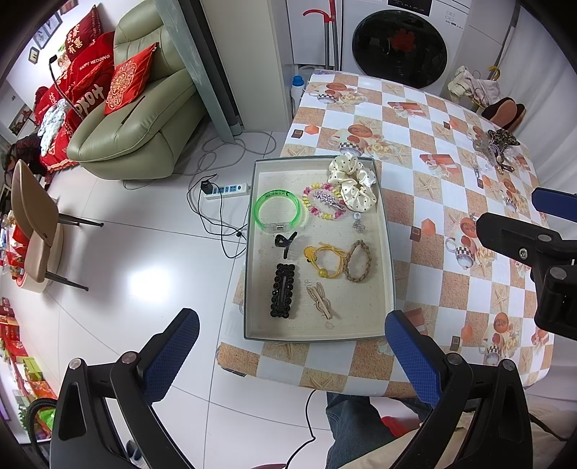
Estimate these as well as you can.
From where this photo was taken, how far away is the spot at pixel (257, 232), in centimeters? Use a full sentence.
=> Measured from the camera, the spot at pixel (257, 232) is 35.9 cm away.
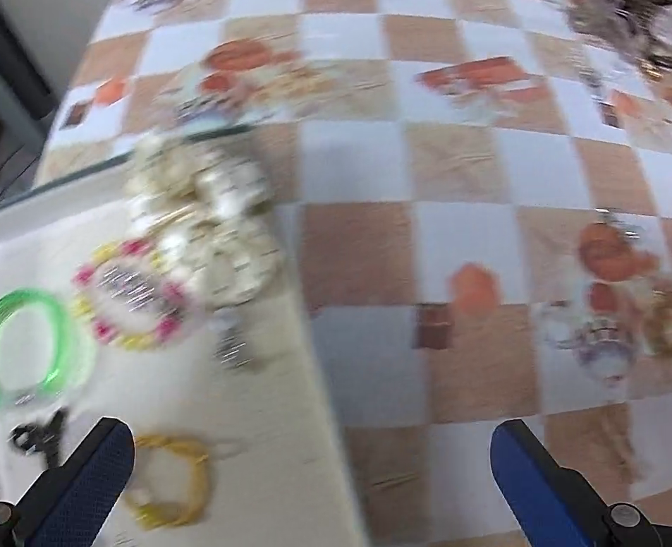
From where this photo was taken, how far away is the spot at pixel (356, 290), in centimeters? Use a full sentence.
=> Measured from the camera, the spot at pixel (356, 290) is 23.6 cm away.
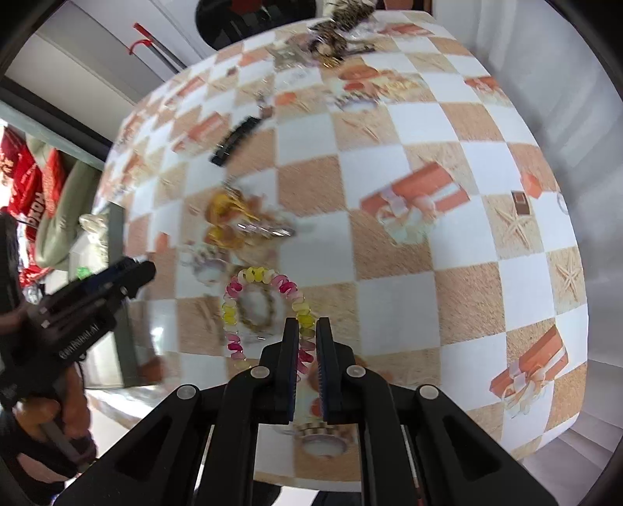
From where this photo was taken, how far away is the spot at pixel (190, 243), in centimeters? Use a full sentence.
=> Measured from the camera, the spot at pixel (190, 243) is 25.4 cm away.
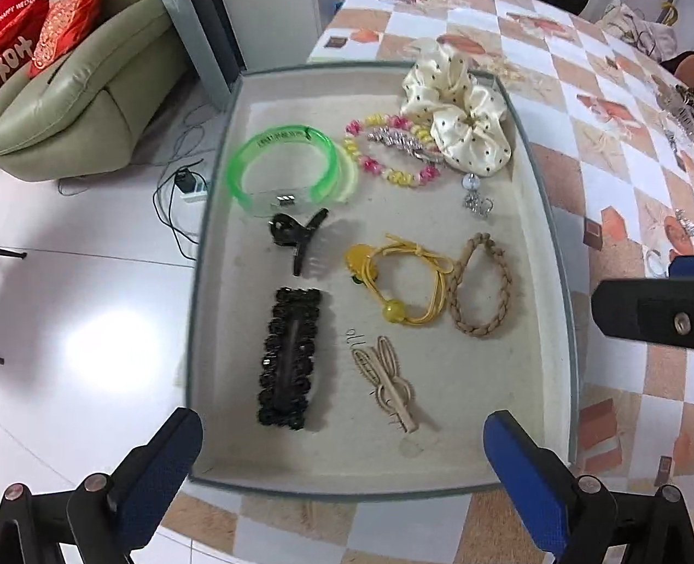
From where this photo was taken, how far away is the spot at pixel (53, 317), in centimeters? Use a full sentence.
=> Measured from the camera, the spot at pixel (53, 317) is 82.5 cm away.
